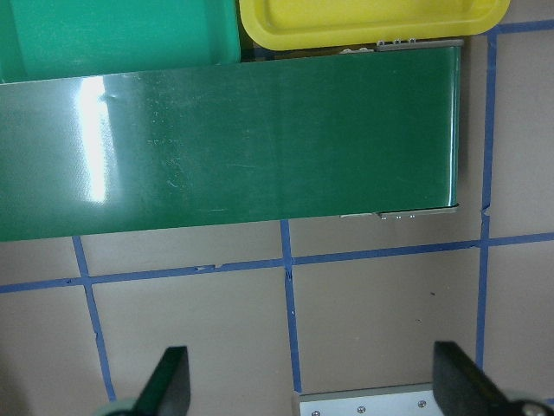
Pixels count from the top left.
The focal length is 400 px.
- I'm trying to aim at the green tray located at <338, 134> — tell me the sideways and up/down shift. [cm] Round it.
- right 4 centimeters, up 10 centimeters
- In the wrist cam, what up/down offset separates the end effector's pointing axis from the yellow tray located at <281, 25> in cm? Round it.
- up 22 centimeters
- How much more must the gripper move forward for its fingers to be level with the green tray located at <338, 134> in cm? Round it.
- 23 centimeters
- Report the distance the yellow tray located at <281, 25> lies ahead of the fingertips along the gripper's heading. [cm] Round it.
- 28 centimeters
